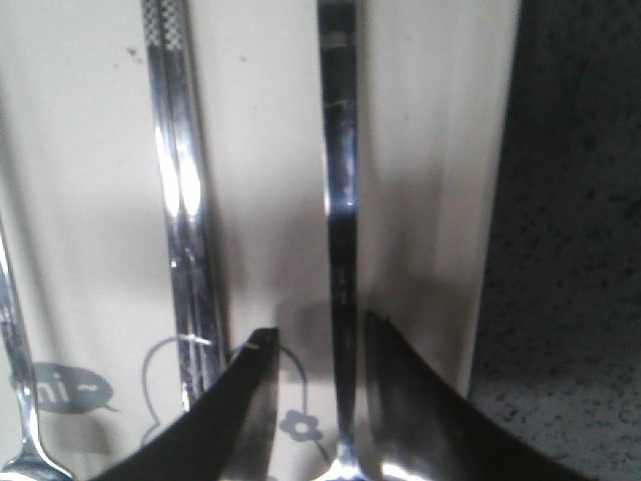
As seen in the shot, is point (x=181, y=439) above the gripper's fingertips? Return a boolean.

False.

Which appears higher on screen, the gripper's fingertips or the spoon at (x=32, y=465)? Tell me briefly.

In the shot, the gripper's fingertips appear higher than the spoon at (x=32, y=465).

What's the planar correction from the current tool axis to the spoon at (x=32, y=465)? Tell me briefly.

Shift 8.4 centimetres to the left and 4.1 centimetres down.

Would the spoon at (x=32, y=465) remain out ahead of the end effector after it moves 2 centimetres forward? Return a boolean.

false

